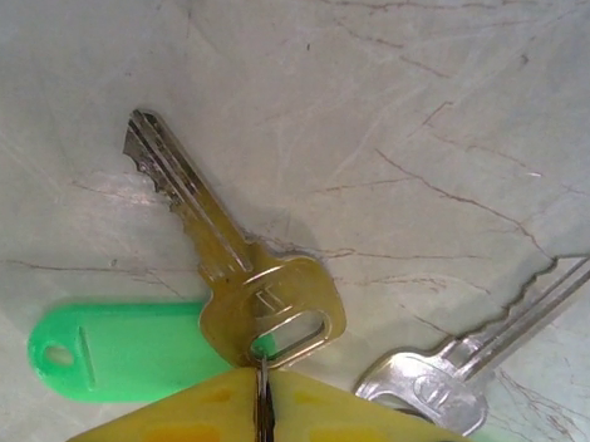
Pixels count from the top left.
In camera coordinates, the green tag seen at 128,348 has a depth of 96 millimeters.
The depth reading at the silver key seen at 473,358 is 98 millimeters.
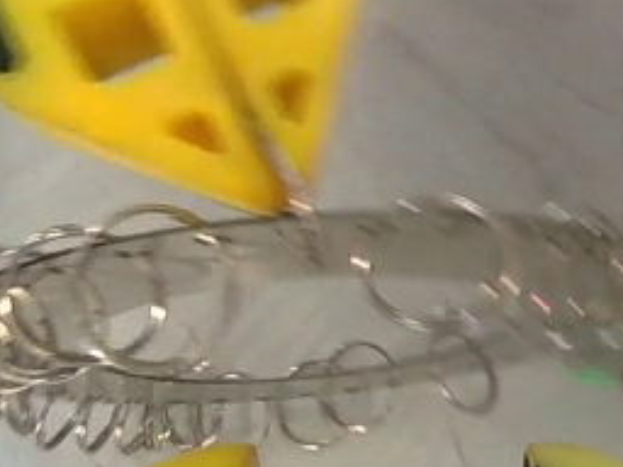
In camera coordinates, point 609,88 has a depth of 289 millimeters.
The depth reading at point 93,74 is 114 millimeters.
